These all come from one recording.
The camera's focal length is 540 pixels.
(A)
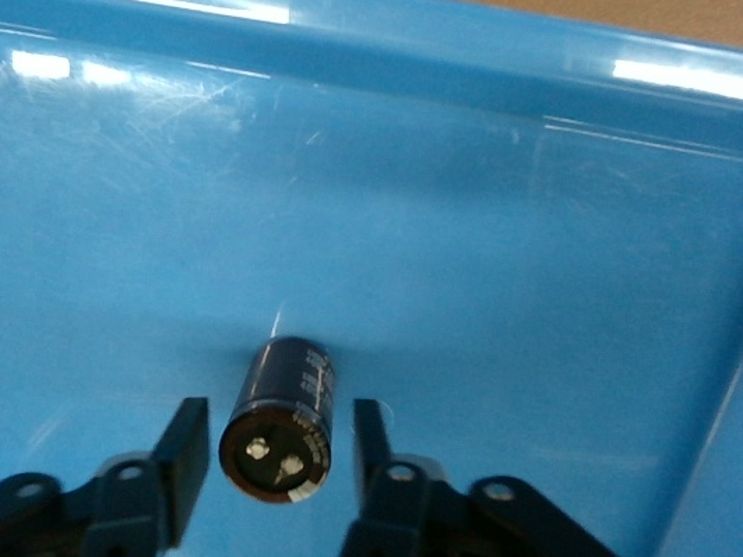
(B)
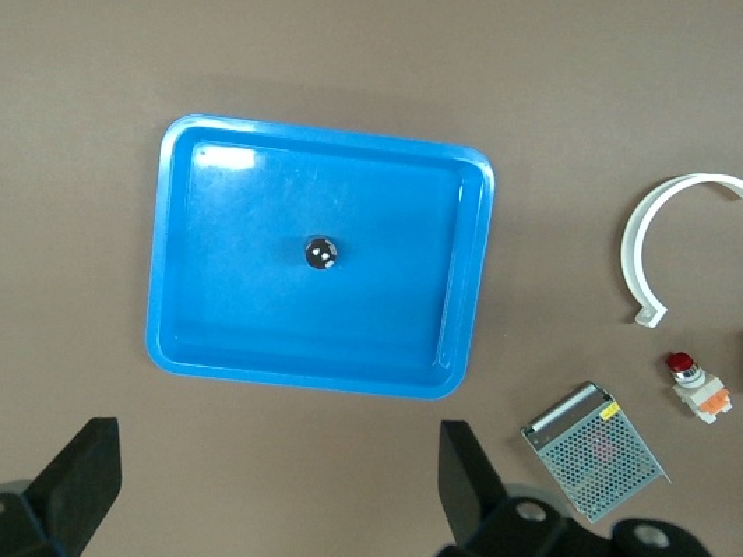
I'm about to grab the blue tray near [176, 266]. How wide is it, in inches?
About 13.3 in.

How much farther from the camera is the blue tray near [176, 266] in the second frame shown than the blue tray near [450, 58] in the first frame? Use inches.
16.9 in.

